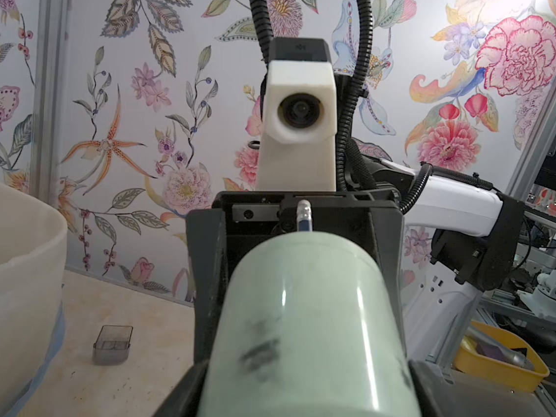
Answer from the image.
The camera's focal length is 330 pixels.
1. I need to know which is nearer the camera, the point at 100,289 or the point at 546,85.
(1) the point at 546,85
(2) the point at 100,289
1
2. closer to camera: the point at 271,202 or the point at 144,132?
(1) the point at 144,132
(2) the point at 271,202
2
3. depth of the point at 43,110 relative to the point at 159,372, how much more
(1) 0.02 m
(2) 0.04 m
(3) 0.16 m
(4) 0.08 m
3
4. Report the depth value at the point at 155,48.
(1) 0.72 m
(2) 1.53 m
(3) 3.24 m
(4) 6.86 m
1
